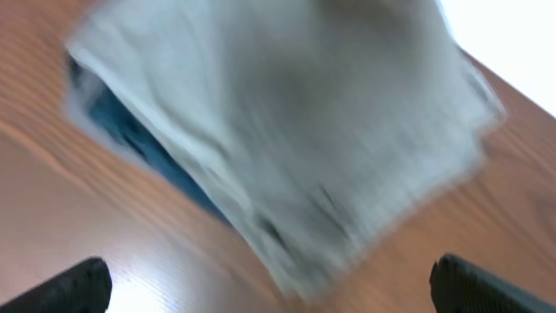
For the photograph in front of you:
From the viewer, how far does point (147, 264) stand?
0.325 meters

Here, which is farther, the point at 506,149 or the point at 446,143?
the point at 506,149

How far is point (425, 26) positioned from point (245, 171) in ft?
0.638

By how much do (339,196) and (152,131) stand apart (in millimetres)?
164

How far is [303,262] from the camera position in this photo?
293 millimetres

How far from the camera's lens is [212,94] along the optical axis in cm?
27.3

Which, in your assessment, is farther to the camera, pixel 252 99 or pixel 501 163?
pixel 501 163

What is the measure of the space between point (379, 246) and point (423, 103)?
16.1cm

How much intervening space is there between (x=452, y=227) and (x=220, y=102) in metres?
0.290

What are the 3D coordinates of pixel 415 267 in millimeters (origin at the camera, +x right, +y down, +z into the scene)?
(148, 120, 369)

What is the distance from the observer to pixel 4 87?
0.315 metres

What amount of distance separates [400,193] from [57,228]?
317mm

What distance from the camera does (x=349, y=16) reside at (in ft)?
0.955

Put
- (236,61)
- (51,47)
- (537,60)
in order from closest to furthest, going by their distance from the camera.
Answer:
(236,61)
(51,47)
(537,60)

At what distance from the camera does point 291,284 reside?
0.983 ft

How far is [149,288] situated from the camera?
32.3 centimetres

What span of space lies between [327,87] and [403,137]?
7.9 cm

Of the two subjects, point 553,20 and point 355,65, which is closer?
point 355,65

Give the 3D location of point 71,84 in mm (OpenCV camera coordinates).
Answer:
(-187, -66, 302)

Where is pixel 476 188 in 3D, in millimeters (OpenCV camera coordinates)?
(226, 37, 388)

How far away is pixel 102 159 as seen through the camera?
32.4 cm

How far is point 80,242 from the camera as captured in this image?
31.5 centimetres

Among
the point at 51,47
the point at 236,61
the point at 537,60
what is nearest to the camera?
the point at 236,61
